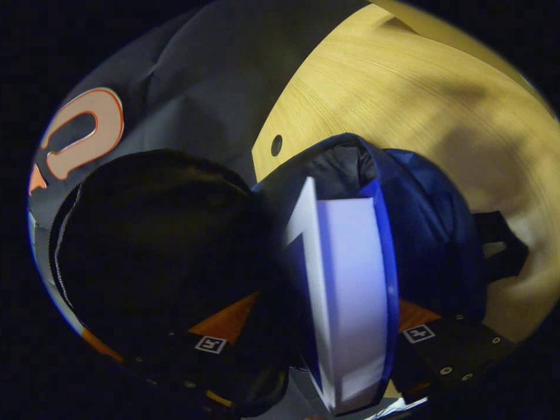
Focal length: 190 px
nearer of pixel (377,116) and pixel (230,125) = pixel (377,116)
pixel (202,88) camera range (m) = 0.31
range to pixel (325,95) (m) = 0.25
